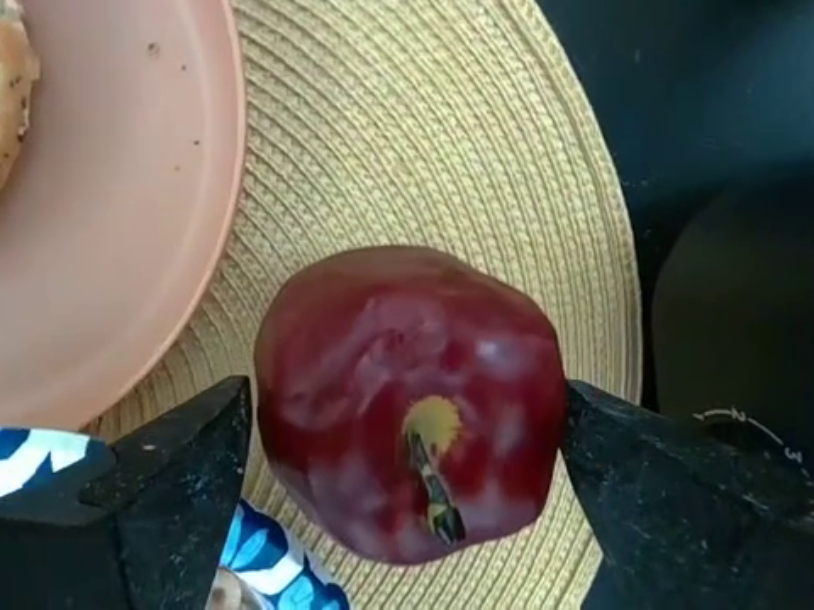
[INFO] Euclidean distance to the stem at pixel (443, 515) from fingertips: 1.1 in
